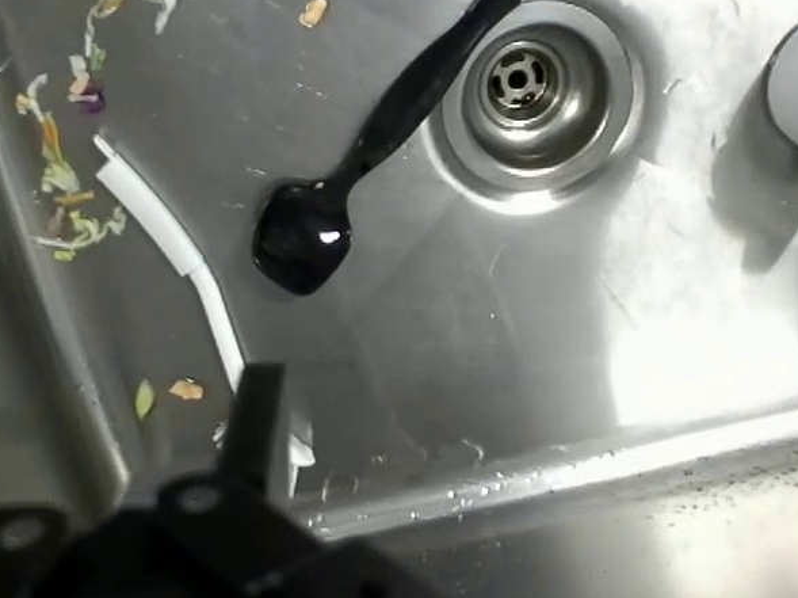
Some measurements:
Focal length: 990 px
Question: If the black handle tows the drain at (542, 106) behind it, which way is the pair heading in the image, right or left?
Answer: left

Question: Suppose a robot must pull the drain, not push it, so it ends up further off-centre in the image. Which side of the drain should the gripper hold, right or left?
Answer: right

